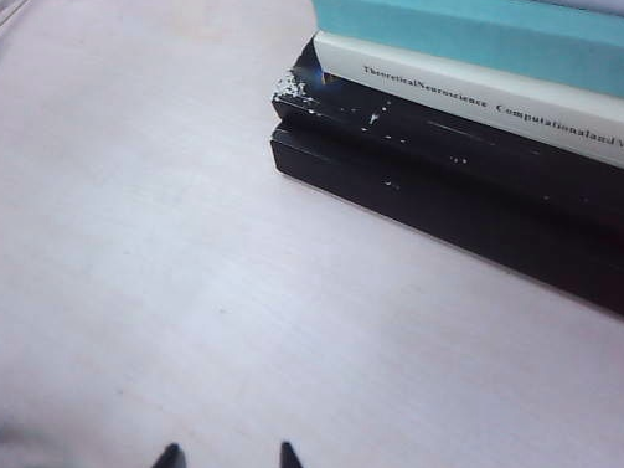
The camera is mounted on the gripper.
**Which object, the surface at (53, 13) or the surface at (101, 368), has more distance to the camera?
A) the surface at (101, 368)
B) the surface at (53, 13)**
B

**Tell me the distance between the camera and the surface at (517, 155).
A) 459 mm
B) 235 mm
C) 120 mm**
B

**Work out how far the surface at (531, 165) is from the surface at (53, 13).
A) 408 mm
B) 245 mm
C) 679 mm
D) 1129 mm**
A

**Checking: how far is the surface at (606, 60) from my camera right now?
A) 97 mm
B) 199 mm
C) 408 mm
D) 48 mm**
B

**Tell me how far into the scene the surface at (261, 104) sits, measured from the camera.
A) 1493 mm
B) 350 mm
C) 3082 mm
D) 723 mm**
B

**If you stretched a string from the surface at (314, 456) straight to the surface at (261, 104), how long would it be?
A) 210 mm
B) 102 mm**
A

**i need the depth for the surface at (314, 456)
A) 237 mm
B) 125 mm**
A

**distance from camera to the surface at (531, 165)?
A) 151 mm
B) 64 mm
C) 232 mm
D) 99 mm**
C

